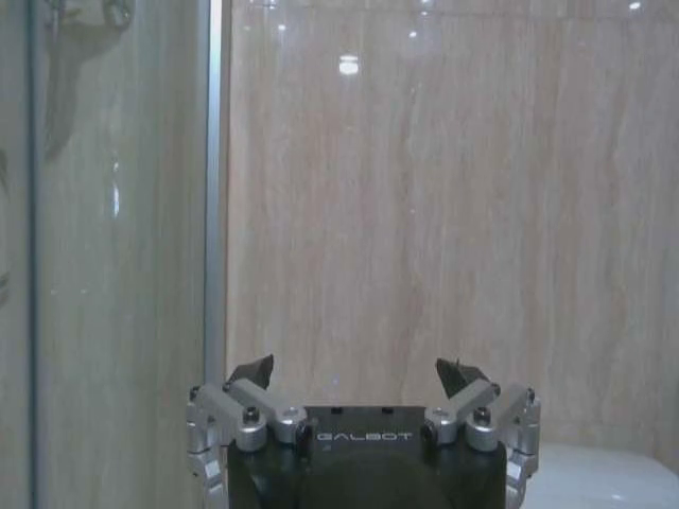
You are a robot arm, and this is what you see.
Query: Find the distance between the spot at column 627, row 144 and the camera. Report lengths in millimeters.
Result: 658mm.
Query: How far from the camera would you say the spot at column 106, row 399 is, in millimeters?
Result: 683mm.
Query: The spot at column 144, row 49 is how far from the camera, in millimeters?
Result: 653mm.
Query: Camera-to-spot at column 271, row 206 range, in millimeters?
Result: 710mm.
